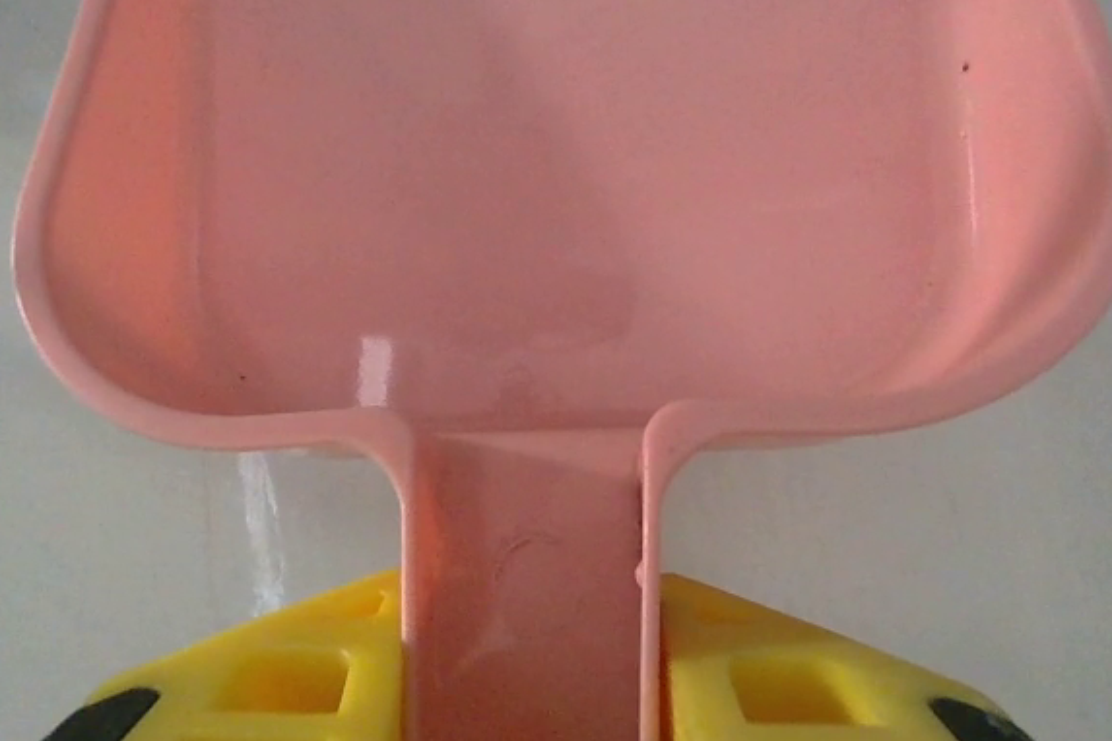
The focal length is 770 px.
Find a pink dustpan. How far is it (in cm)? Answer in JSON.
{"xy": [523, 191], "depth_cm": 12.0}
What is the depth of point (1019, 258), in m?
0.097
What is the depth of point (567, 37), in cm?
12.4
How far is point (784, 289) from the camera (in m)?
0.112
